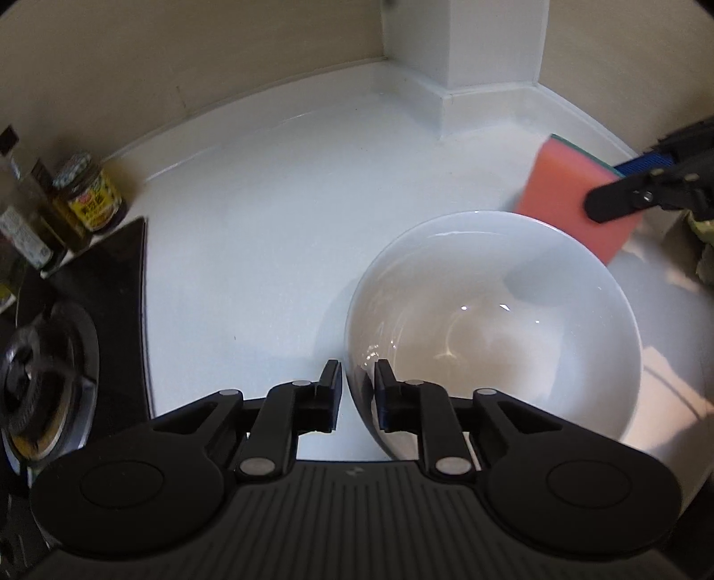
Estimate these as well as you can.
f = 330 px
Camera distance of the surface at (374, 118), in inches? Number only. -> 15
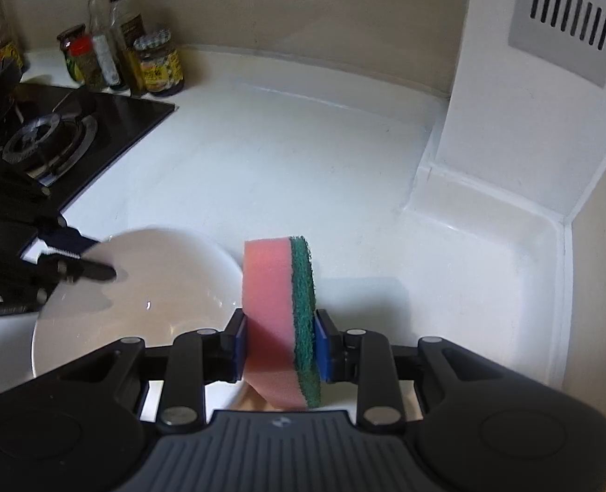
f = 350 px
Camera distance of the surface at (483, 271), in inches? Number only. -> 11
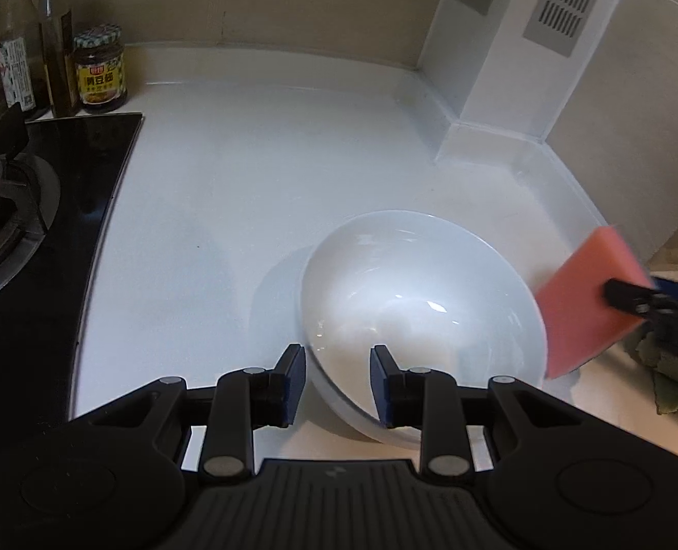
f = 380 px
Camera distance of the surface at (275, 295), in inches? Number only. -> 11
